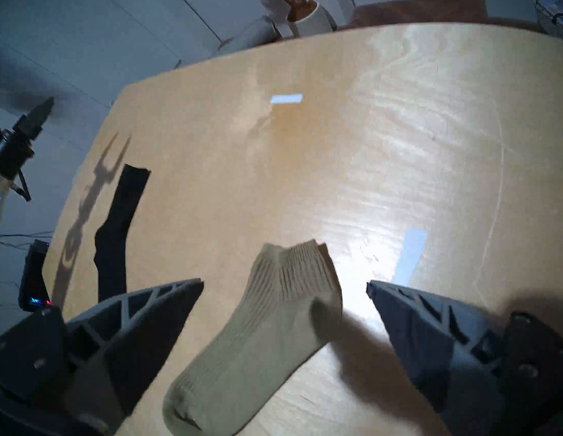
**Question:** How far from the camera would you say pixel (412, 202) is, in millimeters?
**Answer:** 177 millimeters.

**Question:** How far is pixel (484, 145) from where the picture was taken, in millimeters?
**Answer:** 160 millimeters.

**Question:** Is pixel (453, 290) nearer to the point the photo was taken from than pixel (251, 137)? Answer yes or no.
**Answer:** Yes.

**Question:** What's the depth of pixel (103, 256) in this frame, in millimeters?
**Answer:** 378 millimeters.

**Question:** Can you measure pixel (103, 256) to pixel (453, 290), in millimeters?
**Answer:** 461 millimeters.

